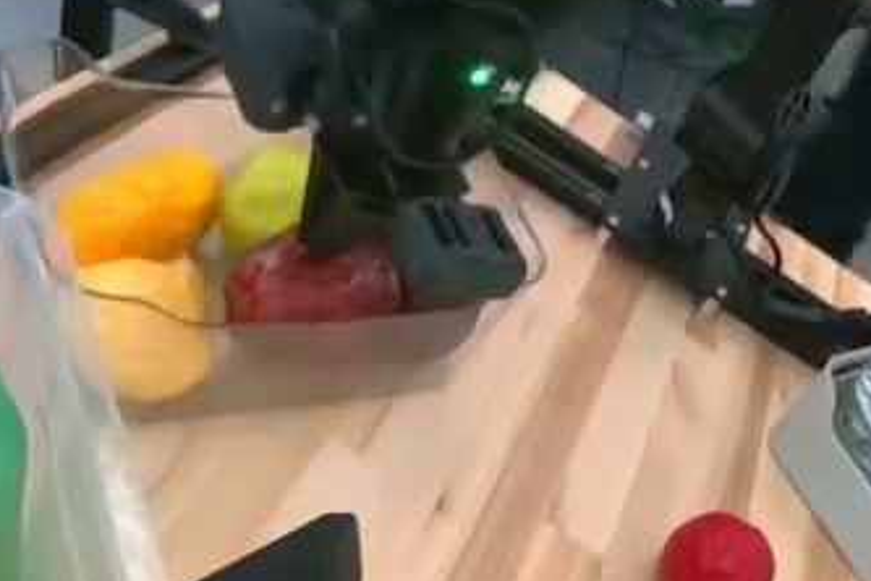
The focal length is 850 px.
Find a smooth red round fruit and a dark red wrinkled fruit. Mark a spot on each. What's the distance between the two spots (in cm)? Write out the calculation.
Smooth red round fruit: at (720, 561), depth ~ 47.9 cm
Dark red wrinkled fruit: at (283, 289), depth ~ 44.4 cm
Difference in the image plane ~ 27.9 cm
Depth difference = 47.9 - 44.4 = 3.5 cm
Distance = sqrt(difference in the image plane**2 + depth difference**2) = sqrt(27.9**2 + 3.5**2) = 28.1 cm
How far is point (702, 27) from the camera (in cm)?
272.5
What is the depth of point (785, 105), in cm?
59.4
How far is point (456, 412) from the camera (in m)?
0.527
